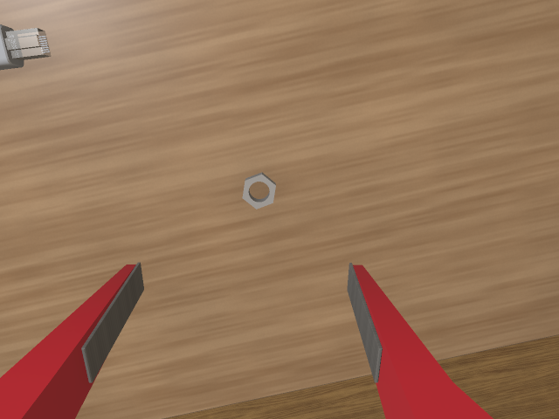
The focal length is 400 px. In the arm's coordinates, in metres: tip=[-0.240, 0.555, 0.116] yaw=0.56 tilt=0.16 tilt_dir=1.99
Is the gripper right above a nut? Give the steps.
Nut: at (255, 201)
Going straight down, the gripper lands at: (253, 216)
Gap right in the picture ≈ 0.001 m
Gap up in the picture ≈ 0.010 m
Picture right, in the arm's axes = (cos(yaw), sin(yaw)) = (cos(0.56), sin(0.56)) = (0.847, 0.531)
Picture up, in the arm's axes = (-sin(yaw), cos(yaw)) = (-0.531, 0.847)
Move = gap right × picture right + gap up × picture up = 0.001 × (0.847, 0.531) + 0.010 × (-0.531, 0.847) = (-0.004, 0.009) m
Target = tip + move = (-0.240, 0.555) + (-0.004, 0.009) = (-0.244, 0.564) m
Distance to move = √((-0.004)² + 0.009²) = 0.010 m
Lined up (within 0.02 m)? 0.010 < 0.02, so yes
